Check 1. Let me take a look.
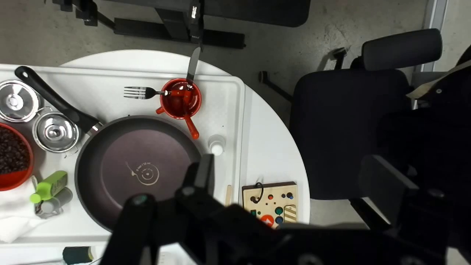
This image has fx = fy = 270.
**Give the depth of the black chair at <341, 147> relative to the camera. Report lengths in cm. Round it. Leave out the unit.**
100

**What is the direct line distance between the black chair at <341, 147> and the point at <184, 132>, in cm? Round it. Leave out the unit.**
63

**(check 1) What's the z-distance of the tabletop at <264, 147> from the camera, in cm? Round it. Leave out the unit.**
72

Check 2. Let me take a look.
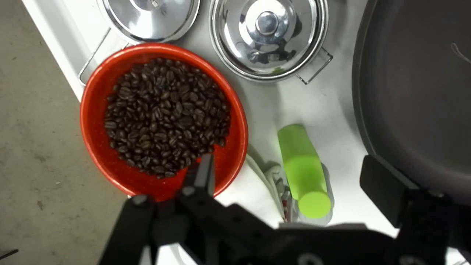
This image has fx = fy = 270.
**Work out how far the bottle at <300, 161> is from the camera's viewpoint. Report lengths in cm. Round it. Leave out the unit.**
20

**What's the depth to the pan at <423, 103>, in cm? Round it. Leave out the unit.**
27

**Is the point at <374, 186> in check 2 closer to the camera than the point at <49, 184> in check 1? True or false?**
true

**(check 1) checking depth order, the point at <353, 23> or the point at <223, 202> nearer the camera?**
point at <223, 202>

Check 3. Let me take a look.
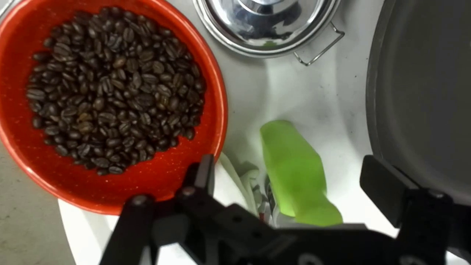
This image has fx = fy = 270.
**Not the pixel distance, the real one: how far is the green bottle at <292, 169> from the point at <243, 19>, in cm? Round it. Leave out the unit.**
11

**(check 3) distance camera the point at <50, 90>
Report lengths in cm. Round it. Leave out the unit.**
21

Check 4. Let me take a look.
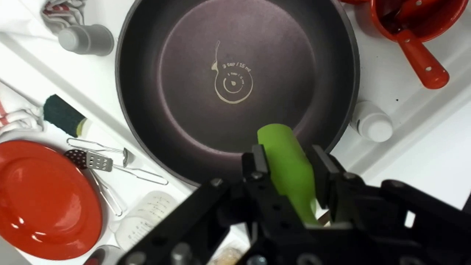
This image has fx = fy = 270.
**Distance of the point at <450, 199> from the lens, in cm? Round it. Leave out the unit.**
41

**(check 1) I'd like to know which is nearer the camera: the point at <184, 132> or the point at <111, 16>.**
point at <184, 132>

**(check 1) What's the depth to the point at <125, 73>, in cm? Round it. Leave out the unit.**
64

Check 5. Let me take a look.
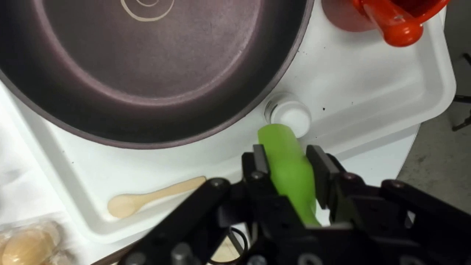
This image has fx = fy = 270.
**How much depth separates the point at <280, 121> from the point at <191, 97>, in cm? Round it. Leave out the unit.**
6

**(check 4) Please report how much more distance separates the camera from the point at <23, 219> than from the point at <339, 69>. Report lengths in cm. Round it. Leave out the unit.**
21

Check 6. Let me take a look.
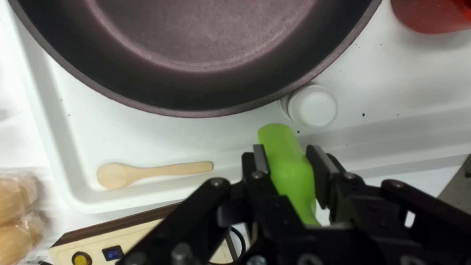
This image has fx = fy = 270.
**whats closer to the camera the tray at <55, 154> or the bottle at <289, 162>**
bottle

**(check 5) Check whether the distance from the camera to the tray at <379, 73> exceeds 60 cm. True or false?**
false

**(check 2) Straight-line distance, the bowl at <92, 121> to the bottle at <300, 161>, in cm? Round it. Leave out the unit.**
21

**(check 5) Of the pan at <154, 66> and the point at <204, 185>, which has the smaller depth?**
point at <204, 185>

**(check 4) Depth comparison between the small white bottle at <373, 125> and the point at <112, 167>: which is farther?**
point at <112, 167>

